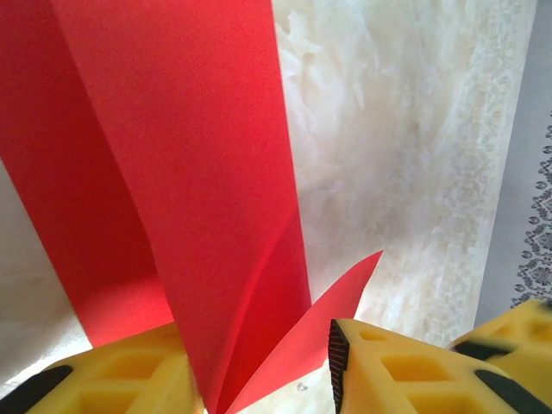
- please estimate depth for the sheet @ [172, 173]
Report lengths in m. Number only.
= 0.109
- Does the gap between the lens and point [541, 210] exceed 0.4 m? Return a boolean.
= true
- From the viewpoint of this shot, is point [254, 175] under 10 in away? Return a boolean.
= true
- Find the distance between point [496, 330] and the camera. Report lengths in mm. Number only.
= 131
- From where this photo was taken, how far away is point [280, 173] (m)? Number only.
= 0.148
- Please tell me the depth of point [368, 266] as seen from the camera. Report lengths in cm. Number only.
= 22.8
